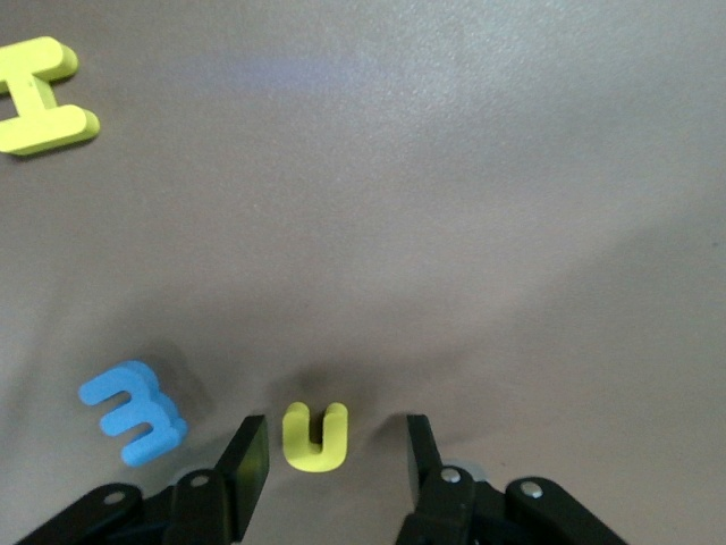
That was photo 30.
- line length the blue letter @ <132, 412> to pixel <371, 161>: 12.4 cm.
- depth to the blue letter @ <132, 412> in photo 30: 15.7 cm.
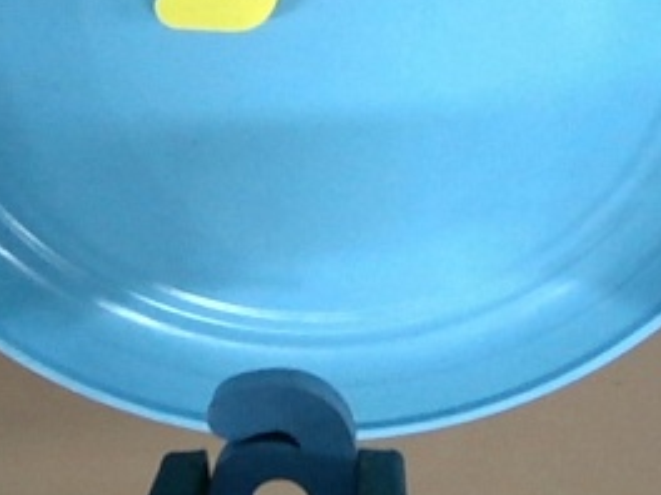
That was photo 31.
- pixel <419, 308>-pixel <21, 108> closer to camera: Pixel <21, 108>.
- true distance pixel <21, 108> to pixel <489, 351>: 12.3 cm.
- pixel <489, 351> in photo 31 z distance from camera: 24.1 cm.
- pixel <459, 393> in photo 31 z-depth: 24.3 cm.
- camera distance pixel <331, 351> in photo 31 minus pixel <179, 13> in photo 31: 6.1 cm.
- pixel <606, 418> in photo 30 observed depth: 16.6 cm.
